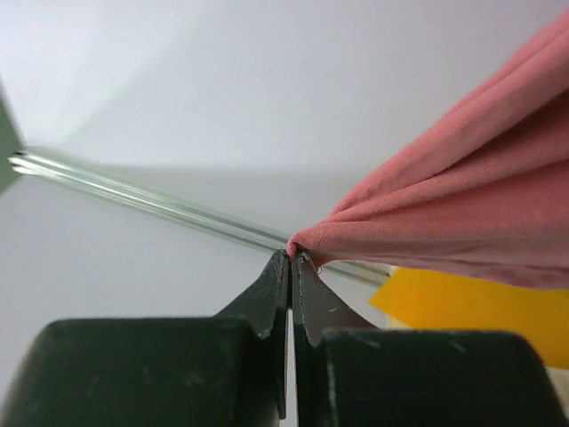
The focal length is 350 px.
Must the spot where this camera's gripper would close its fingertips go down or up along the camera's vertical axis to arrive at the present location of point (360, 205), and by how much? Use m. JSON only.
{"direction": "up", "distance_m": 0.023}

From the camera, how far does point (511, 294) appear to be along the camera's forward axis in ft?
1.339

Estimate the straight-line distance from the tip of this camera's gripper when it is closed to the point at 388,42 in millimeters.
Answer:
315

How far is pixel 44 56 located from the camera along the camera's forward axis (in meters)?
0.465

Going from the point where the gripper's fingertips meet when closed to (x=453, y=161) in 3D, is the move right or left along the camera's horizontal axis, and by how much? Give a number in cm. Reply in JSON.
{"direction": "right", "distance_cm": 6.0}

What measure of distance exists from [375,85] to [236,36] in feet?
0.559

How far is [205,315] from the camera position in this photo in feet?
1.677

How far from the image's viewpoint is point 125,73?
1.499 feet

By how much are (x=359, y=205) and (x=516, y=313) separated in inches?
15.76

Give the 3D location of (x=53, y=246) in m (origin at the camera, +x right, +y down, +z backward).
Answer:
(-0.362, 0.050, -0.529)

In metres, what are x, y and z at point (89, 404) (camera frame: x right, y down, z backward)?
(-0.017, 0.017, -0.030)

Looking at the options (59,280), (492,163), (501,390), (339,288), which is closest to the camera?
(501,390)

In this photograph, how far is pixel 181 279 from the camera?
0.541m

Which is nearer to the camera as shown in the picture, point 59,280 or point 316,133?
point 316,133

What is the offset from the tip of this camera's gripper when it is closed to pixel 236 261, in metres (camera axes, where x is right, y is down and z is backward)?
(-0.090, 0.061, -0.435)

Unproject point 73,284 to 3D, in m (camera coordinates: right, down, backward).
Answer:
(-0.312, 0.102, -0.498)

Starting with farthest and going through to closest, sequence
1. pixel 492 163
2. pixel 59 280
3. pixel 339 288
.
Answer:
pixel 339 288 > pixel 59 280 > pixel 492 163

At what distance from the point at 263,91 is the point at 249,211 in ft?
0.699

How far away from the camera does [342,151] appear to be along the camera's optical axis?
468 millimetres

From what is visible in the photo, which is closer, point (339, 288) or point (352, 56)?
point (352, 56)

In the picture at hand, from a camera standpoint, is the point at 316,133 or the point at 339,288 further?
the point at 339,288

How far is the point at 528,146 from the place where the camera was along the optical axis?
0.393 feet

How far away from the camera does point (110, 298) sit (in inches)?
19.55

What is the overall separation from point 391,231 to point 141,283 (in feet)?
1.590

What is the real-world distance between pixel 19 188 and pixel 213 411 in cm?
71.4

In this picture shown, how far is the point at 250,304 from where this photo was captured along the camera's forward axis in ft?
0.289
